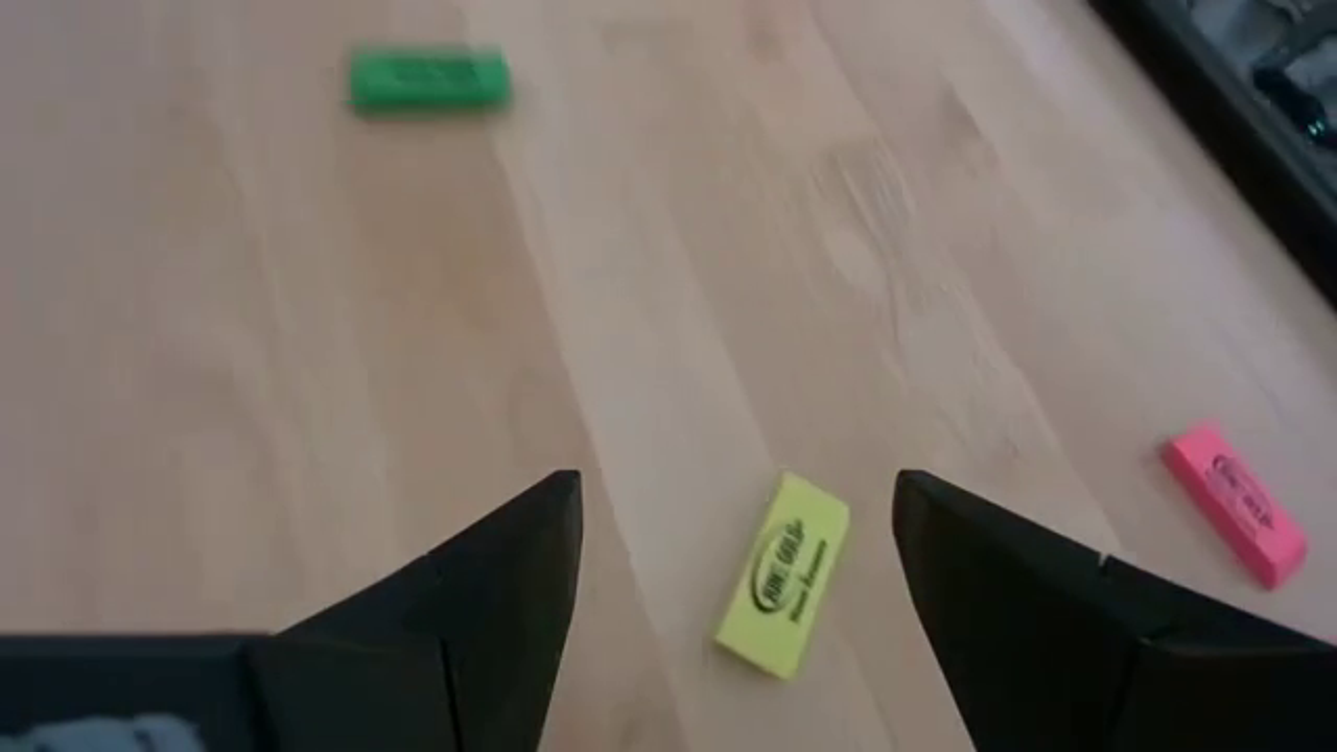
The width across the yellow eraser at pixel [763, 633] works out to 2.0 centimetres.
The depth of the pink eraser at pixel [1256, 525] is 20.3 centimetres.
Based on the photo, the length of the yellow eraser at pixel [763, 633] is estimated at 4.7 centimetres.
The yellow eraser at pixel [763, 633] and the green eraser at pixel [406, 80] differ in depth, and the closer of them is the yellow eraser.
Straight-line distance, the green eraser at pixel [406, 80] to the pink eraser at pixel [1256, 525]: 29.2 centimetres.
